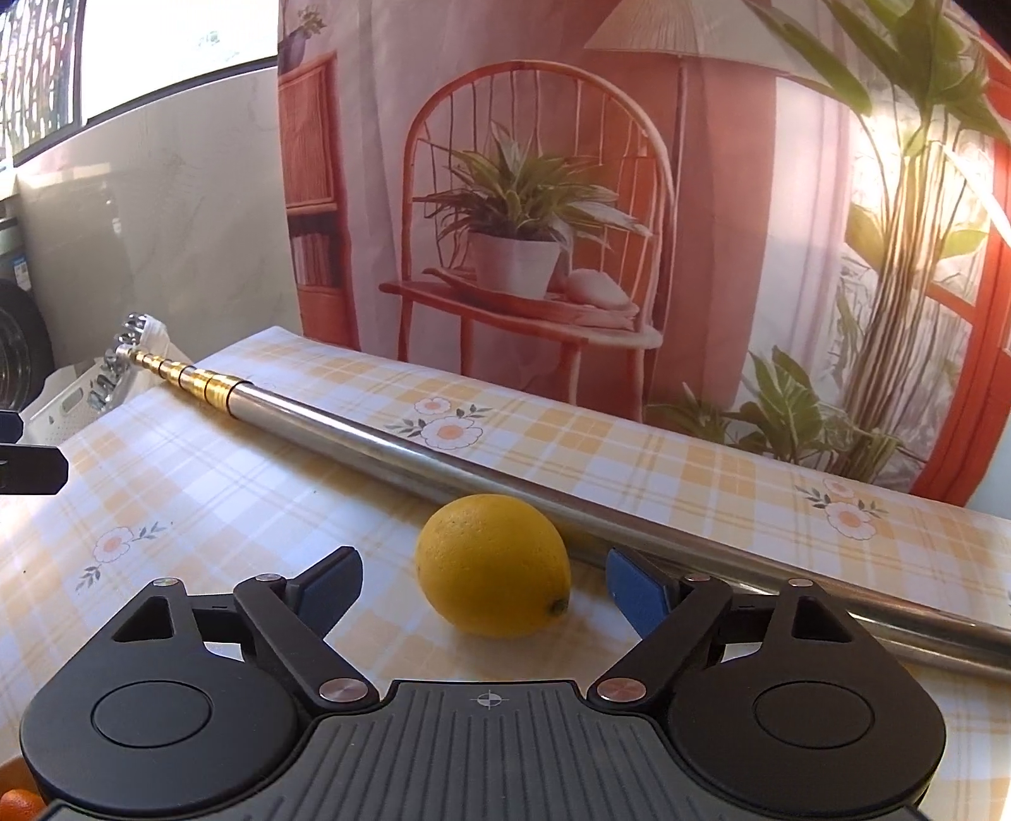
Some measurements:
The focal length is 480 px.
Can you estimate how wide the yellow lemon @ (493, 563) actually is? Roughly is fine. 6cm
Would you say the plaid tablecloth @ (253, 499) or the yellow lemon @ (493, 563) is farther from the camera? The plaid tablecloth
